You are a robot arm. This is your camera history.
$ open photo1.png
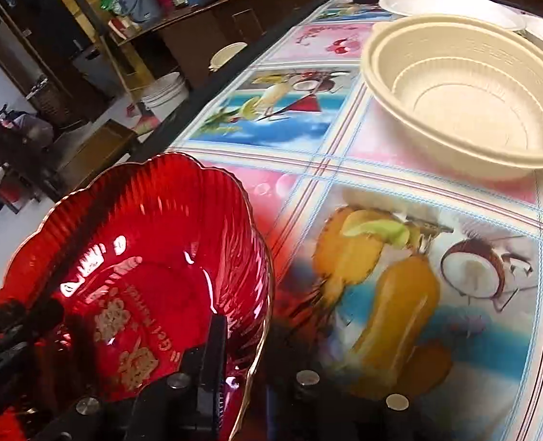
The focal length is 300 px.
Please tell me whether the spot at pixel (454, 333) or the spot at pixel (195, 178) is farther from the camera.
spot at pixel (195, 178)
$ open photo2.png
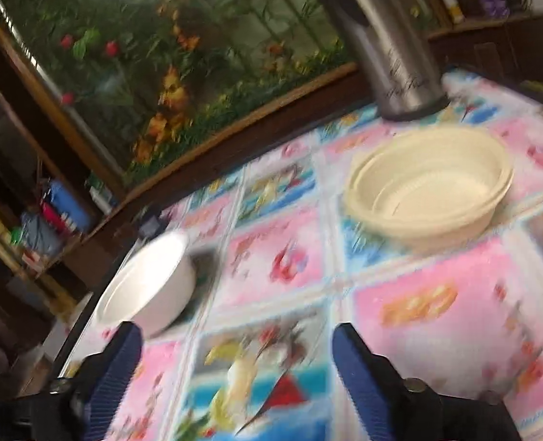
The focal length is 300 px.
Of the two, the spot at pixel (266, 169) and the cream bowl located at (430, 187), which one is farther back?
spot at pixel (266, 169)
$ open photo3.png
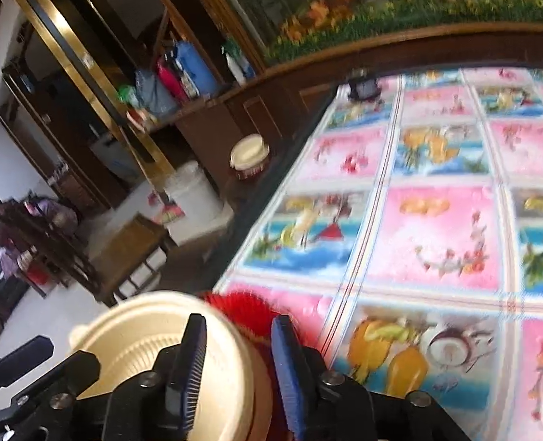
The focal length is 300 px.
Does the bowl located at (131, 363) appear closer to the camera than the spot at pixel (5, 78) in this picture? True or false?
True
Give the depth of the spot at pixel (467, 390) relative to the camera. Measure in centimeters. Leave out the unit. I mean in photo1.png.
8.2
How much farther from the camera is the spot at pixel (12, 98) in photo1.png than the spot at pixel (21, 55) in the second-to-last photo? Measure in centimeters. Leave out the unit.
199.9
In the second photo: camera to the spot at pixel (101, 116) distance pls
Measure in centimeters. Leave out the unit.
123.3
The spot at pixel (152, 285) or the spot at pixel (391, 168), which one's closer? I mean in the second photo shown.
spot at pixel (391, 168)
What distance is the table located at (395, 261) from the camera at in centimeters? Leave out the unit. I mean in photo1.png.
12.6
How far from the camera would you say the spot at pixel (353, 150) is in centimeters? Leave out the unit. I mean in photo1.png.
17.7
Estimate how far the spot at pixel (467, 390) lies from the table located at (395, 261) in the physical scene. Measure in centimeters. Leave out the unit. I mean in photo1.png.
6.6
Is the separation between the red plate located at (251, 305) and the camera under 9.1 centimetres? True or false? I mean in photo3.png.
False
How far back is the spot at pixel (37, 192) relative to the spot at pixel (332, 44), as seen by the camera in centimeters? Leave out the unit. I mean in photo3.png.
250.3
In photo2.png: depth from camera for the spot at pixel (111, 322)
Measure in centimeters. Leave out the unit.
28.9
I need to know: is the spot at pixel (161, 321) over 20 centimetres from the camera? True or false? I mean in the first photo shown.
False
